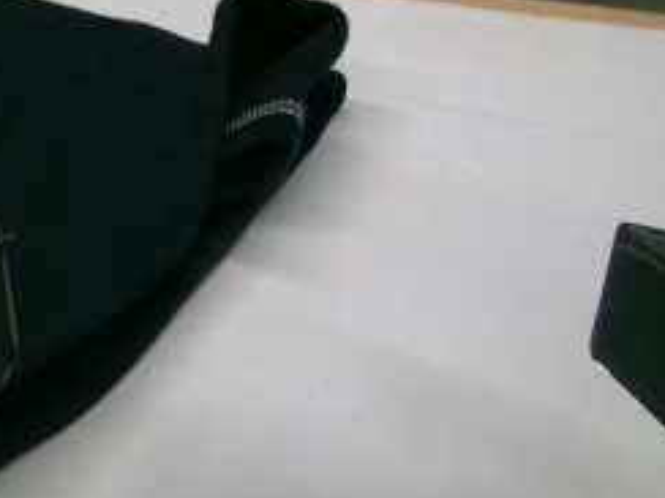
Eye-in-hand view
Checking pixel (124, 191) against pixel (500, 156), the one with less depth is pixel (124, 191).
Out of pixel (34, 327) and pixel (650, 390), closest to the camera is pixel (650, 390).
In the depth comparison of pixel (650, 137) and pixel (535, 387), the closer one is pixel (535, 387).
In camera coordinates, pixel (644, 238) has a depth of 0.094 m.
A string stretched from pixel (650, 137) to pixel (500, 156) would measure 0.070 m.
